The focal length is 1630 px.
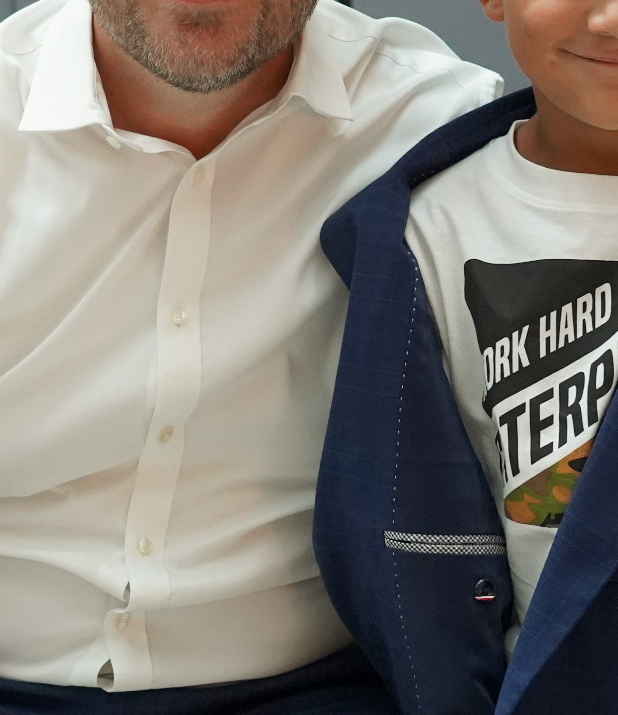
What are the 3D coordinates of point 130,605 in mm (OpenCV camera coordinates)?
(-136, 188, 1249)

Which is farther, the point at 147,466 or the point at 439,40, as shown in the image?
the point at 439,40

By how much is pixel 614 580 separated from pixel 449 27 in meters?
1.90

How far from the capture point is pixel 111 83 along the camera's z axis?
1.30 m

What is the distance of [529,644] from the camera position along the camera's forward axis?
3.46 ft

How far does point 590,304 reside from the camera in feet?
3.60

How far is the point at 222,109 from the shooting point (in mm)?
1287

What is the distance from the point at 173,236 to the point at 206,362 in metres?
0.10

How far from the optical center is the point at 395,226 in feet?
3.77

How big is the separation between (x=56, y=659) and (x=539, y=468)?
1.38ft

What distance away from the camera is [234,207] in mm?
1259

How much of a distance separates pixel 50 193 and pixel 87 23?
16 cm

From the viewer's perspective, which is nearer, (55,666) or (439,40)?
(55,666)

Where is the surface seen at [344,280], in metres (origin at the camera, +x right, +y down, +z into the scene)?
(0.03, -0.06, 1.22)

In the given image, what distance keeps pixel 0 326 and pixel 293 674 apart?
14.0 inches

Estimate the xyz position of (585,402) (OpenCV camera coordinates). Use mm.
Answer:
(183, 30, 1089)

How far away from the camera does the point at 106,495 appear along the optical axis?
1269 millimetres

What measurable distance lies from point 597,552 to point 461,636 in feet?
0.43

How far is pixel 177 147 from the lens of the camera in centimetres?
124

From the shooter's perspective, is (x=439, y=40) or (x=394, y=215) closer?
(x=394, y=215)

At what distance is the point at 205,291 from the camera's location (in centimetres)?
125
